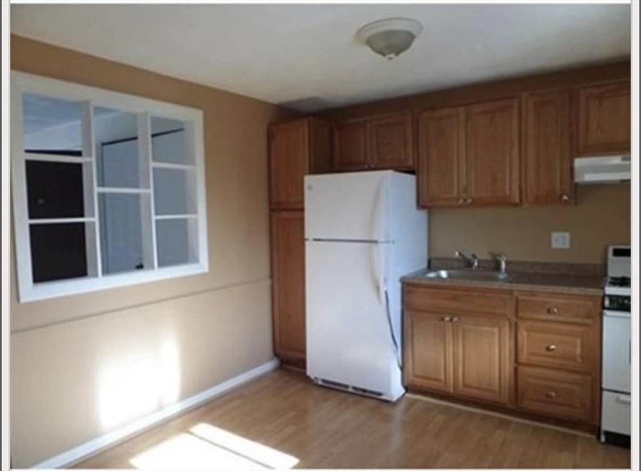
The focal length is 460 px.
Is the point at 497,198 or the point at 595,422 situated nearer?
the point at 595,422

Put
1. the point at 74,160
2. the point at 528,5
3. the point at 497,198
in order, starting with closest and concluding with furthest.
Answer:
the point at 528,5
the point at 74,160
the point at 497,198

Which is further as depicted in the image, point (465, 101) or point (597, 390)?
point (465, 101)

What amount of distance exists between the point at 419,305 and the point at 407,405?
0.70 meters

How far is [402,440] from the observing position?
272cm

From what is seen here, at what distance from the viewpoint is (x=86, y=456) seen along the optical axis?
8.59 feet

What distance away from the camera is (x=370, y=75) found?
125 inches

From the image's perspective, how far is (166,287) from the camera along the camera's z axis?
122 inches

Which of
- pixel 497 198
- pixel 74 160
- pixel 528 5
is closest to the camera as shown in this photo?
pixel 528 5

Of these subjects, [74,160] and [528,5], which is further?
[74,160]

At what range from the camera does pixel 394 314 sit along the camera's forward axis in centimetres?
324

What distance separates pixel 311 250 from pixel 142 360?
1407 millimetres

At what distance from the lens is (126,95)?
284cm

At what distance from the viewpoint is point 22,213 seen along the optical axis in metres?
2.37

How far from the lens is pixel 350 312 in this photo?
11.0 feet

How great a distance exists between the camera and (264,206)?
153 inches

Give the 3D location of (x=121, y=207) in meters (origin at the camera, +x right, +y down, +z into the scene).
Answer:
(-1.97, -0.28, 4.51)

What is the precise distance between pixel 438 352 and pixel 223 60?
240cm

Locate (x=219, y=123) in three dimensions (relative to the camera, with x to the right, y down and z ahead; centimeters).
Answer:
(-77, -85, 345)

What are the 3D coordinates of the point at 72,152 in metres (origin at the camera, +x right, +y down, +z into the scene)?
(-2.37, -0.79, 4.36)

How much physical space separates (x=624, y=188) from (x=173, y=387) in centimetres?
331

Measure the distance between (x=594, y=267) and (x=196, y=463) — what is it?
2820 millimetres

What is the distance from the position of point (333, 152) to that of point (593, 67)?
6.46 ft
